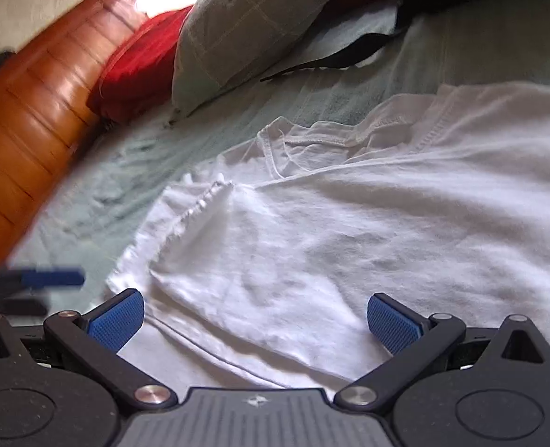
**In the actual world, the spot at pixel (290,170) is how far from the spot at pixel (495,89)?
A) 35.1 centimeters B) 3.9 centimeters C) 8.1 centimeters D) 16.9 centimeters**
D

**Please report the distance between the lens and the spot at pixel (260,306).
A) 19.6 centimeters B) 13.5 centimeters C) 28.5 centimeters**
A

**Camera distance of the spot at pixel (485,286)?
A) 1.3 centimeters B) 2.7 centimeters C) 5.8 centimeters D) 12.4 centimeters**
D

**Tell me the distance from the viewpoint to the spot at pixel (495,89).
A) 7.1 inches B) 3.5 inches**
A

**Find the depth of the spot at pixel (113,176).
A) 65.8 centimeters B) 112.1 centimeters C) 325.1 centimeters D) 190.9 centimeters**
A

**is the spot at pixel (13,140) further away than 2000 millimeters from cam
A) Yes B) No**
B

